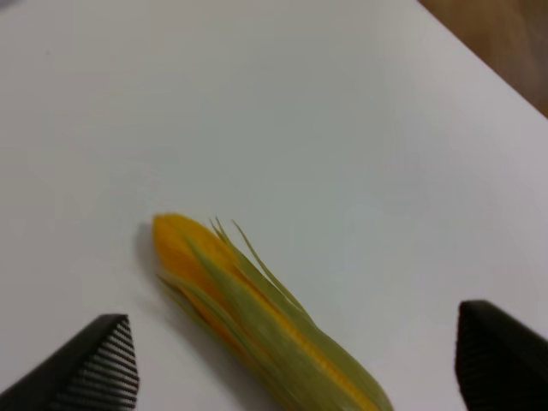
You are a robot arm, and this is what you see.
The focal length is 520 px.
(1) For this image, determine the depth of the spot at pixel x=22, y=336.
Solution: 28.0 centimeters from the camera.
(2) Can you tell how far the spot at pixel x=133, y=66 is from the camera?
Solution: Somewhere near 37.5 centimeters.
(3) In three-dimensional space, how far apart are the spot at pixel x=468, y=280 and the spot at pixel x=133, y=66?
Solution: 28.2 centimeters or so.
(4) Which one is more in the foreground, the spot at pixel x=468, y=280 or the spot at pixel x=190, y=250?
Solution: The nearer one is the spot at pixel x=190, y=250.
